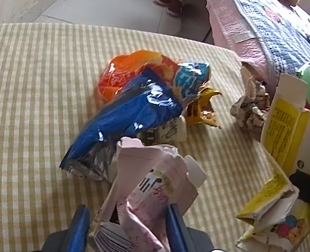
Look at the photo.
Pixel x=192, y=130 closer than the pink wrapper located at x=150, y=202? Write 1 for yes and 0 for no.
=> 0
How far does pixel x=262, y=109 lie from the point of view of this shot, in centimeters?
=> From where the picture was taken, pixel x=262, y=109 is about 33.8 centimeters away.
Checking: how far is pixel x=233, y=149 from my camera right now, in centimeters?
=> Relative to the camera, pixel x=233, y=149 sits at a depth of 31.3 centimeters.
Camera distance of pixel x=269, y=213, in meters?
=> The z-distance from the camera to pixel x=269, y=213 is 0.131 meters.
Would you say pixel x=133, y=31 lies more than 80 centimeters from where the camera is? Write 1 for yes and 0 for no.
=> 0
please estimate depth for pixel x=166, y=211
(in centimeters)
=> Seen from the camera, pixel x=166, y=211 lies at a depth of 10.9 centimeters.
